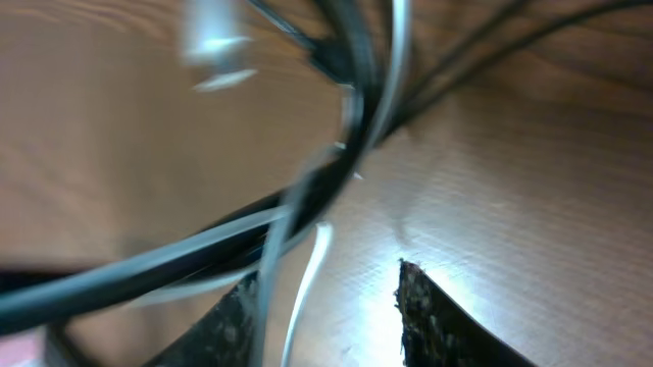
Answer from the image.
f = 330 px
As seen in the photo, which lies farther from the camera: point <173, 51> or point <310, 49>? I'd go with point <173, 51>.
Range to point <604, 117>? It's about 0.137m away.
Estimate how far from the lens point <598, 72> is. Somewhere near 0.137m.
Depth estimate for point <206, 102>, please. Point <206, 102> sits about 0.267m away.
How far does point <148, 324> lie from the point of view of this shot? I'd estimate 0.332m.
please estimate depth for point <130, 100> Approximately 0.327m.
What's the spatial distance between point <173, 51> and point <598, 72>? About 0.294m.
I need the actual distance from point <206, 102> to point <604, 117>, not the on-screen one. Around 0.251m.
